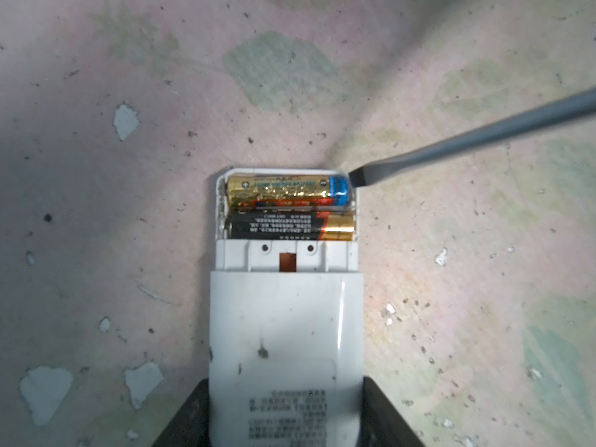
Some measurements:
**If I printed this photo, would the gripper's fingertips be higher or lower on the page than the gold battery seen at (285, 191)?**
The gripper's fingertips are lower in the photo.

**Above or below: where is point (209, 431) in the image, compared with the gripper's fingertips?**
In the image, point (209, 431) is below the gripper's fingertips.

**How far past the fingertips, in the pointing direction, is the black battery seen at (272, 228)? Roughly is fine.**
Estimated 2 cm.

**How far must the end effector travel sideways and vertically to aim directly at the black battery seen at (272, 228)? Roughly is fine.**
I'd say 0 cm left and 5 cm up.

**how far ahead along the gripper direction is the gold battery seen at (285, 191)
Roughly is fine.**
Estimated 3 cm.

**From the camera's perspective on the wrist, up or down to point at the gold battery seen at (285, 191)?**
Move up in the image.

